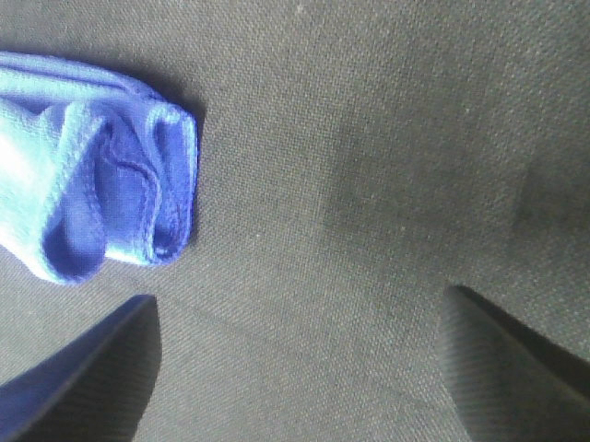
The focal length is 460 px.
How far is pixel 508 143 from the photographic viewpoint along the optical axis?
0.488ft

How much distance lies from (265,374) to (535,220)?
12.8cm

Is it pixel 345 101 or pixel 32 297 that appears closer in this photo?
pixel 345 101

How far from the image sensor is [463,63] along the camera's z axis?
149mm

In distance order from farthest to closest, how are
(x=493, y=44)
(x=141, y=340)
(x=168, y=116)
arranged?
(x=168, y=116)
(x=493, y=44)
(x=141, y=340)

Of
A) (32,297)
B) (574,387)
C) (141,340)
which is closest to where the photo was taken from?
(574,387)

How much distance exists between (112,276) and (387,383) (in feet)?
0.46

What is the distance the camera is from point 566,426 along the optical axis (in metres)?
0.07

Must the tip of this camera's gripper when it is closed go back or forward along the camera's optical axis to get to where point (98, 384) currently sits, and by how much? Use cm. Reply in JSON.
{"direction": "back", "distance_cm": 3.5}

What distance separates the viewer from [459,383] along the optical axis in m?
0.11

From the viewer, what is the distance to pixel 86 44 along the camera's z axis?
207 mm

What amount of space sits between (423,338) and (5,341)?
249 millimetres

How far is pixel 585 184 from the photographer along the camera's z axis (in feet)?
0.47

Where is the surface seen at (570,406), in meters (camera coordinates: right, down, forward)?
(0.040, 0.030, 0.068)

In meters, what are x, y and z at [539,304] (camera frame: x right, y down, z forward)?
(0.081, 0.033, 0.155)

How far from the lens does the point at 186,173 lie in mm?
196

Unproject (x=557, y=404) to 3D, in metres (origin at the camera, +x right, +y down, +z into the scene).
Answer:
(0.040, 0.031, 0.071)

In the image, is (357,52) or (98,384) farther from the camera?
(357,52)

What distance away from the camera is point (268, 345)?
0.20m

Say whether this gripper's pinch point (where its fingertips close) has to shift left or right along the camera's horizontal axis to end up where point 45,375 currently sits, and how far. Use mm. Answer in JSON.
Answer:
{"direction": "left", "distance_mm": 43}

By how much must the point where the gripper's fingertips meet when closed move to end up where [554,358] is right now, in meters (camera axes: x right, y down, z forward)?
(0.045, -0.004, -0.038)

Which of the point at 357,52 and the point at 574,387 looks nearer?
the point at 574,387

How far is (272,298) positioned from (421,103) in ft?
0.33

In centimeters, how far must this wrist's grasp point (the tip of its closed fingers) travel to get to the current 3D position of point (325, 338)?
7.6

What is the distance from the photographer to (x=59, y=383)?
77mm

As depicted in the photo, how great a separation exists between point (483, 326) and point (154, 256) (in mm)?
135

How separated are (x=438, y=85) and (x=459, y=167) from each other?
0.03m
